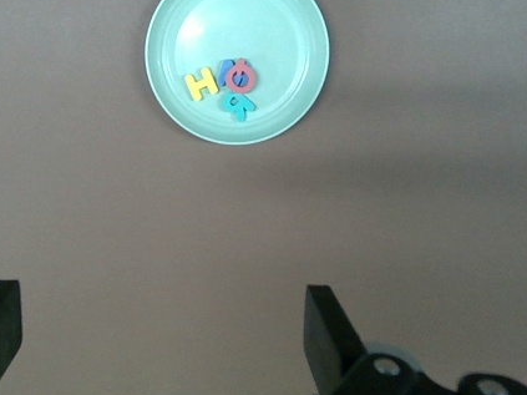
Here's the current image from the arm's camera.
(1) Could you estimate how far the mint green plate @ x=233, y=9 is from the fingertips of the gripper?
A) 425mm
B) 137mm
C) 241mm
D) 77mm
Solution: A
